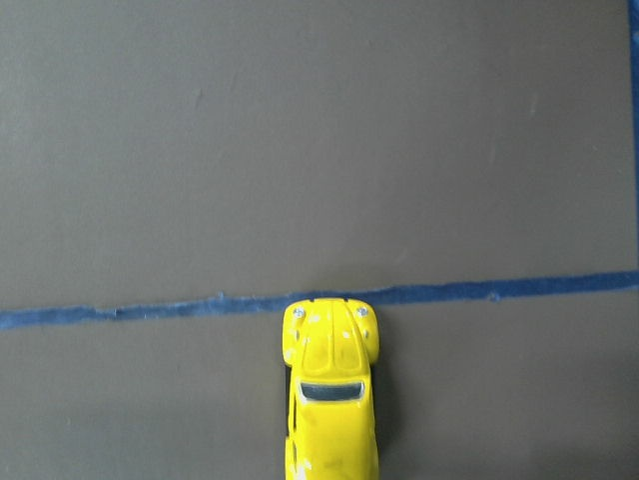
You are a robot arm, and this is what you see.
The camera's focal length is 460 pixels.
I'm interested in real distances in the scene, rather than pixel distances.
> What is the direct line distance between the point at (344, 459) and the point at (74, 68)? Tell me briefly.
Best guess: 23.7 cm.
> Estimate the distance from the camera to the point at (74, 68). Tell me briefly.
Around 24.4 cm.
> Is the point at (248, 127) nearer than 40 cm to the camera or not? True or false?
true
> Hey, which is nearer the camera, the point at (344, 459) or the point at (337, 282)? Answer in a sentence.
It looks like the point at (344, 459) is nearer.
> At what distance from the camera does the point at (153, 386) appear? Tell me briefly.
Approximately 25.3 cm.
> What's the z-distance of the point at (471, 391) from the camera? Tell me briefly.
25.4 cm, roughly.
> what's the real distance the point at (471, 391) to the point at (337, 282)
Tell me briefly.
Around 9.5 cm.
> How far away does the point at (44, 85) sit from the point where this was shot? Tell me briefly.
Roughly 24.4 cm.
